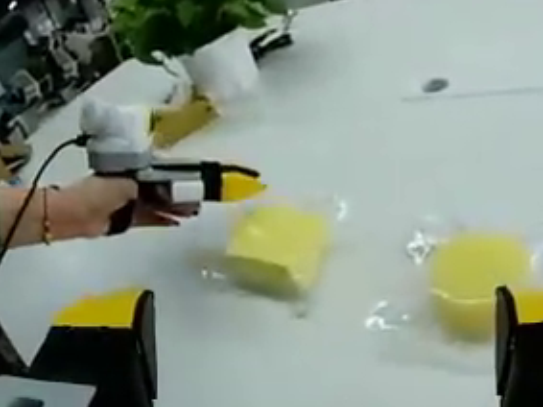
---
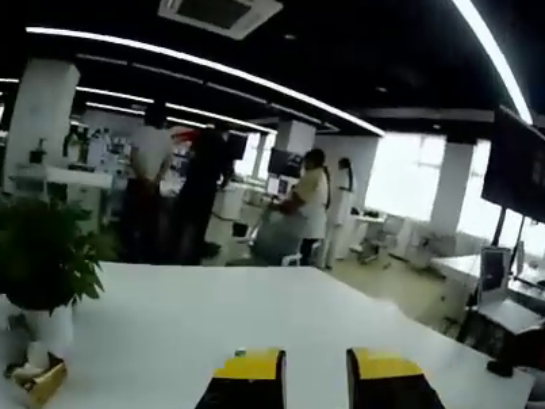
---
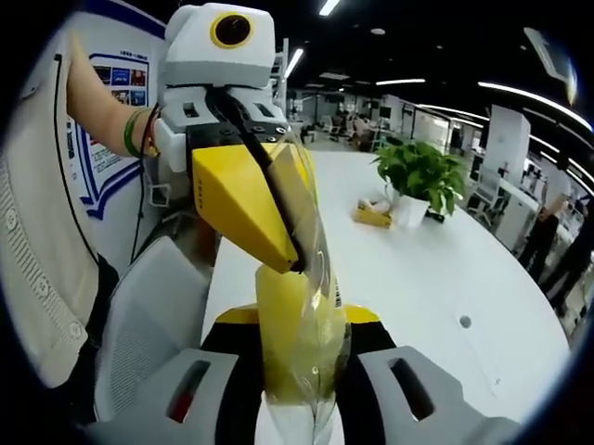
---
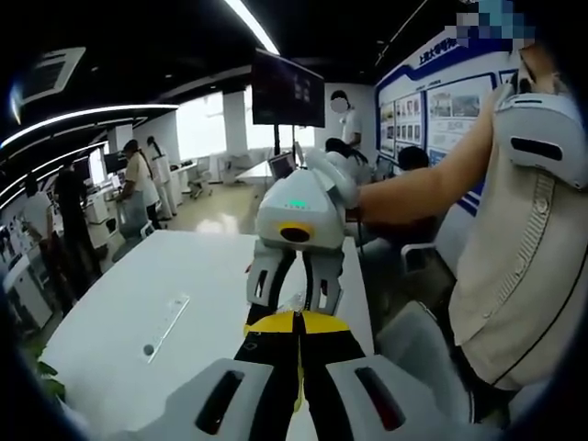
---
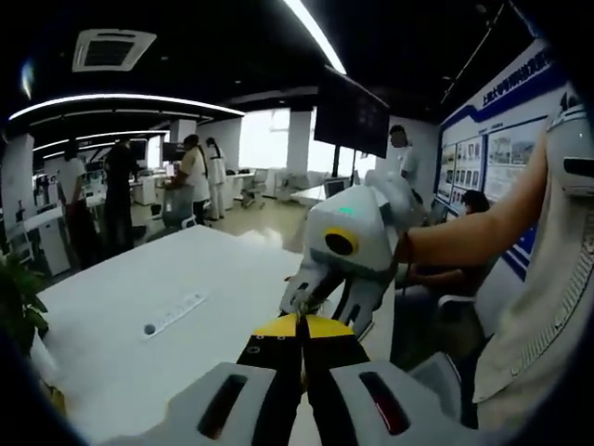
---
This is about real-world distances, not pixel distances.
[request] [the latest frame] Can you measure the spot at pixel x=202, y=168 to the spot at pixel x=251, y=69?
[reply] I get 229.0 centimeters.
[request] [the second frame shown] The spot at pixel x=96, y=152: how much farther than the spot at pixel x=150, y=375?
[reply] 421.3 centimeters farther.
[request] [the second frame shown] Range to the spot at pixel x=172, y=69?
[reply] Roughly 479.3 centimeters.
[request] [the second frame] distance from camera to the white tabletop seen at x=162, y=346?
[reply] Somewhere near 60.1 centimeters.
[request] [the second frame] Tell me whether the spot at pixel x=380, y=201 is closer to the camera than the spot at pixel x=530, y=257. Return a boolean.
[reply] False
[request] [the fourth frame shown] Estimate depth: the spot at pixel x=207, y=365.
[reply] Approximately 34.5 centimeters.
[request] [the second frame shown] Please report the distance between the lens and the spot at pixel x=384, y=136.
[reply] That's 586.7 centimeters.
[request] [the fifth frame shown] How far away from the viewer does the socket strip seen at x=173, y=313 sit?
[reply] Looks like 46.1 centimeters.
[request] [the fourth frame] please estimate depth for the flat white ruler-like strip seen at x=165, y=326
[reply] That's 43.0 centimeters.
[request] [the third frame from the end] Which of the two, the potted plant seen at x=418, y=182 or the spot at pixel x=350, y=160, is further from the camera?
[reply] Looks like the spot at pixel x=350, y=160.
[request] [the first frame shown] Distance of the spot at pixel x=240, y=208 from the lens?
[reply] Estimated at 52.1 centimeters.
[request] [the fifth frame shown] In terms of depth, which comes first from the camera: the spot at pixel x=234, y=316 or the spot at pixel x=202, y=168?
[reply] The spot at pixel x=234, y=316 is closer.
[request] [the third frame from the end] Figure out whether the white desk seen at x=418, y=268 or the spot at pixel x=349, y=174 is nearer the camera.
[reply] the white desk seen at x=418, y=268
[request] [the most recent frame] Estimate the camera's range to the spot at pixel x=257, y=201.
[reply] It's about 482.6 centimeters away.
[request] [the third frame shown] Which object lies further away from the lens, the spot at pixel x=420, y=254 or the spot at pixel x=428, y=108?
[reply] The spot at pixel x=428, y=108 sits farther back.
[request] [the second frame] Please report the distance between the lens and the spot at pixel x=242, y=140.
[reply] Close to 362.0 centimeters.
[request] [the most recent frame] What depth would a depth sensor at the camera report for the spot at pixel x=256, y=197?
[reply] Roughly 479.6 centimeters from the viewpoint.
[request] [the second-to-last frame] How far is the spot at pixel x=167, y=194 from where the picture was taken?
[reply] The camera is 317.5 centimeters from the spot at pixel x=167, y=194.
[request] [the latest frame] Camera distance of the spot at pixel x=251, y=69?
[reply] About 272.4 centimeters from the camera.
